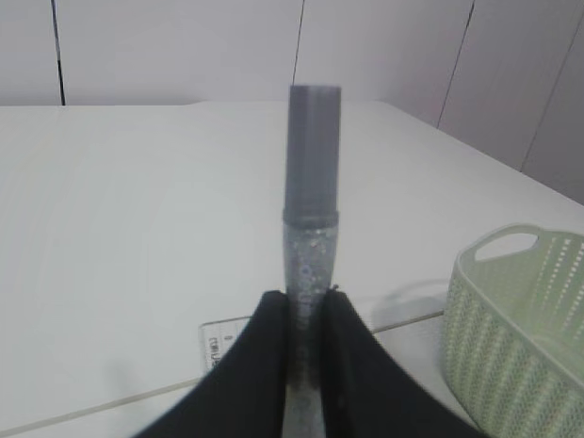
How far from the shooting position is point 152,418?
283 millimetres

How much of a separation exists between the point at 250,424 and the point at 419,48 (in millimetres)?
1005

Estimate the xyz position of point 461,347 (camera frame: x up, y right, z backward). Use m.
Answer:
(-0.082, 0.109, -0.302)

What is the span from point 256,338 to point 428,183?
1.919 ft

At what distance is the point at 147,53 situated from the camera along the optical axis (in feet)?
2.497

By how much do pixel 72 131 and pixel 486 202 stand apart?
1.843ft

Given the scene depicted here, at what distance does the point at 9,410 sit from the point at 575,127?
123.3 centimetres

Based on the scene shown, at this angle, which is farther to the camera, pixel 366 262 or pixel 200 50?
pixel 200 50

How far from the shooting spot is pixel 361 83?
945mm

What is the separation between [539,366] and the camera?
244mm

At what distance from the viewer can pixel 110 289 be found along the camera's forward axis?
0.374 m

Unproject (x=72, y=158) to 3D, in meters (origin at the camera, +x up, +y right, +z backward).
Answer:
(0.073, -0.264, -0.560)

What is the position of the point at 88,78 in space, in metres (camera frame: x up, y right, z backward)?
(0.226, -0.328, -0.747)

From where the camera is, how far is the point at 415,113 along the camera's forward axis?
1.038 metres

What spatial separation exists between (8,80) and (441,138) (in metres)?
0.705

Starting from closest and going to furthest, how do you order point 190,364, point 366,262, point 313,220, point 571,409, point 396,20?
point 313,220, point 571,409, point 190,364, point 366,262, point 396,20

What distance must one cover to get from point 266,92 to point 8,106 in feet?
1.377

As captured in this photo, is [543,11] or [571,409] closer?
[571,409]

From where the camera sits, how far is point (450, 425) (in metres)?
0.066

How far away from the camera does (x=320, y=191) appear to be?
0.104 metres

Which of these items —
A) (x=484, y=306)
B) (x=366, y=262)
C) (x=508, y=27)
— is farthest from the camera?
(x=508, y=27)

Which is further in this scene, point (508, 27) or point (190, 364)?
point (508, 27)

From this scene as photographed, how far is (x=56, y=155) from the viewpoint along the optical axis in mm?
562
